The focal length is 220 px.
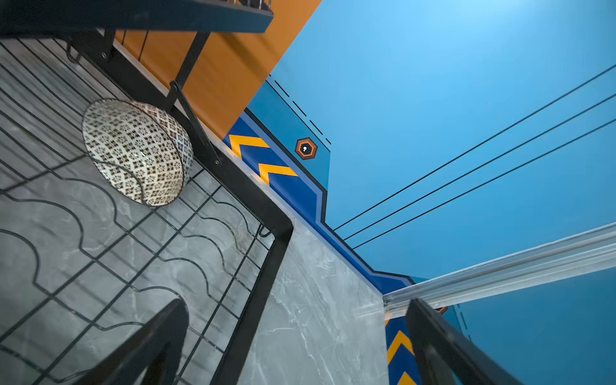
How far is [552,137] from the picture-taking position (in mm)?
327

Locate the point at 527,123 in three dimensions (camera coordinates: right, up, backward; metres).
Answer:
(0.342, 0.089, -0.325)

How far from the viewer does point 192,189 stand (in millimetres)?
319

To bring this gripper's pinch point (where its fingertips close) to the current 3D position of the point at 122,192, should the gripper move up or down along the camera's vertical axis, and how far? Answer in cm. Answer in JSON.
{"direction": "up", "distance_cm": 4.3}

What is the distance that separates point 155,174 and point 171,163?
2.4 centimetres

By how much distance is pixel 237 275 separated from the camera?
30.4 centimetres

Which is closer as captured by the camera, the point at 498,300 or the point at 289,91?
the point at 289,91

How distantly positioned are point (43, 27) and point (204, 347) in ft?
0.944

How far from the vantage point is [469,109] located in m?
0.333

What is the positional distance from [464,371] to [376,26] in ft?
1.199

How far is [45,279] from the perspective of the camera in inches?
7.59

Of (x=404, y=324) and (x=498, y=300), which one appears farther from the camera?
(x=404, y=324)

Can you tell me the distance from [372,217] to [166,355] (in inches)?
17.89

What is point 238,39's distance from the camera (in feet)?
1.176

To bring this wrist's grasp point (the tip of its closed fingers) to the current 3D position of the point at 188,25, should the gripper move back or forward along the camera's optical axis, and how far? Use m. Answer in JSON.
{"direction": "forward", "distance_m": 0.029}

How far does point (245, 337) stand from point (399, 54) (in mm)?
402

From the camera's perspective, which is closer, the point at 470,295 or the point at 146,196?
the point at 146,196

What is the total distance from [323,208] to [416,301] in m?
0.409

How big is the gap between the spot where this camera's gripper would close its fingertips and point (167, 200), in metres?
0.227

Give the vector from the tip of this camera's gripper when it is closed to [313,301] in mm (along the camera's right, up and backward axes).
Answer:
(25, -148, -303)

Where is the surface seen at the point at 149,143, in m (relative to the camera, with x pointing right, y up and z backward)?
(-0.196, 0.051, -0.280)

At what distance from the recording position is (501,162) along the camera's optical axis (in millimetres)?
361

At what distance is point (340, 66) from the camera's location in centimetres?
34.6

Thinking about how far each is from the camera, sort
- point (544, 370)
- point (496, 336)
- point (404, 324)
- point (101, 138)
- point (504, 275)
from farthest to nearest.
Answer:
point (404, 324), point (504, 275), point (496, 336), point (544, 370), point (101, 138)

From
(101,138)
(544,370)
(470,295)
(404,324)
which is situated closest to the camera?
(101,138)

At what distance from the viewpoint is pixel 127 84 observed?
1.005ft

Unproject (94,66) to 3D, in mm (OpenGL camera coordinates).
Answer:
(-295, 160, -309)
